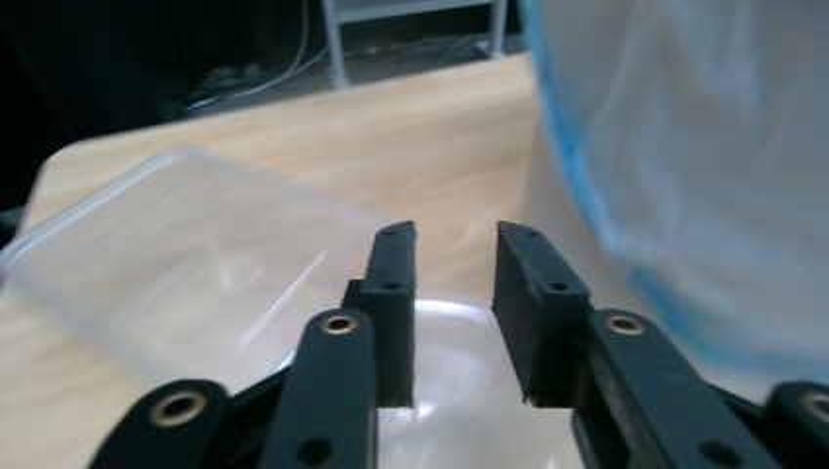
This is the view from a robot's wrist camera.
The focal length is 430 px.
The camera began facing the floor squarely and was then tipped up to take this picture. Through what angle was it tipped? approximately 44°
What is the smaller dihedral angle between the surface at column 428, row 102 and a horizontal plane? approximately 0°
